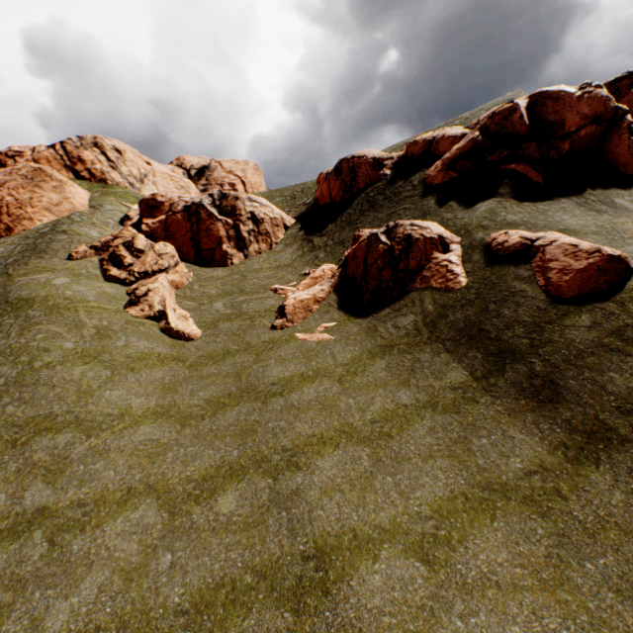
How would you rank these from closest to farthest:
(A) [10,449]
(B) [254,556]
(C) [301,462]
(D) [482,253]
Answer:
1. (B) [254,556]
2. (C) [301,462]
3. (A) [10,449]
4. (D) [482,253]

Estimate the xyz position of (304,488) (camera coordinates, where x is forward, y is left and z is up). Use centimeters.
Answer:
(889, 35, -482)

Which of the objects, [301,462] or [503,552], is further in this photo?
[301,462]

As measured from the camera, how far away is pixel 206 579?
24.6 feet

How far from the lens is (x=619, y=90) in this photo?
2217cm

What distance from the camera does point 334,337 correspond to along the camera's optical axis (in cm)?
1478

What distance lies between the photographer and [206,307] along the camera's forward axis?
62.4ft

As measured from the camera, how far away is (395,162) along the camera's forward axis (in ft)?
83.4

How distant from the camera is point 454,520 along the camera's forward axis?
7695 mm

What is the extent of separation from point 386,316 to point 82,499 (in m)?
12.8

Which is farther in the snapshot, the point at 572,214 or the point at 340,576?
the point at 572,214

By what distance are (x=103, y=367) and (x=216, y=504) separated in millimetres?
8500

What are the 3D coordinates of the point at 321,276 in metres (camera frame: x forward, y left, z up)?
(19.80, -0.34, 2.51)

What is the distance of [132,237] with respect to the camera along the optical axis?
2003 centimetres

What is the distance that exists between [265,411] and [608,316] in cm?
1185

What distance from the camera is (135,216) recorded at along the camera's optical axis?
28469 millimetres

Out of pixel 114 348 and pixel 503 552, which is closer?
pixel 503 552

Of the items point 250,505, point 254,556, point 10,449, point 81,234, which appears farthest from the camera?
point 81,234

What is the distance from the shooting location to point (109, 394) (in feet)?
41.3

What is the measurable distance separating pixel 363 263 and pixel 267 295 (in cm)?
629

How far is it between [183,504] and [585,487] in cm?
1048

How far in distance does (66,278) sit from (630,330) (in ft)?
81.1

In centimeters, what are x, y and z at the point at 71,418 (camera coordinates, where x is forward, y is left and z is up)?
(1150, 889, -372)
